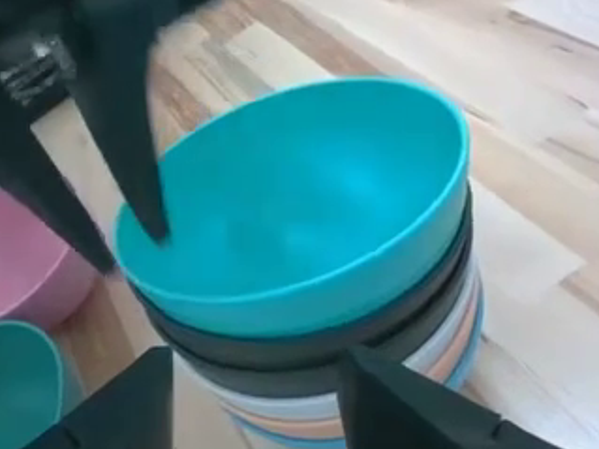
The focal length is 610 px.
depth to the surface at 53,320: 43.5 cm
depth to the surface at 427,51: 53.2 cm
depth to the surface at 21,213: 51.0 cm
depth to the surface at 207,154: 31.5 cm
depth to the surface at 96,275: 47.4 cm
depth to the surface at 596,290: 36.4 cm
